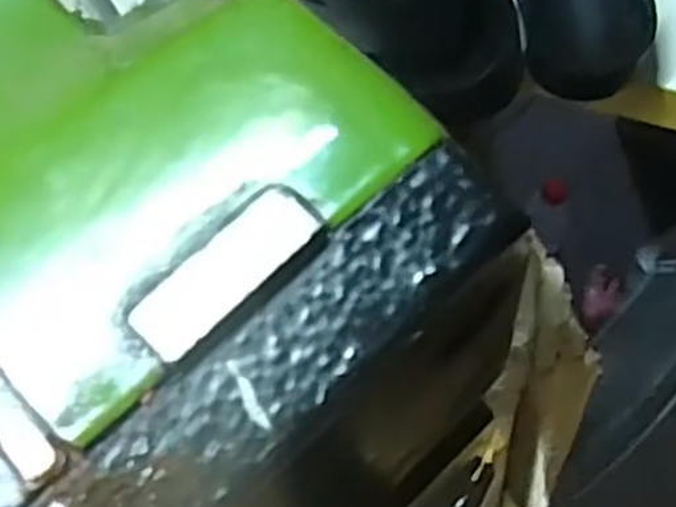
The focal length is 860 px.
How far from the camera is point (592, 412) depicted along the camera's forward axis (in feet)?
0.939

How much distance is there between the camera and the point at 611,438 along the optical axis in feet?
0.921

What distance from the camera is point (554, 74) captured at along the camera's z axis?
0.473 m

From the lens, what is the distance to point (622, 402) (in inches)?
11.13

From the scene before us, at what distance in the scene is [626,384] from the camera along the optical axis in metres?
0.285

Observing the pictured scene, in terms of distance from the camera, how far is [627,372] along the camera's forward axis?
0.287 m

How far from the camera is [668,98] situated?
0.482 m

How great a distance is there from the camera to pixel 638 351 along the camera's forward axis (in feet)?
0.950
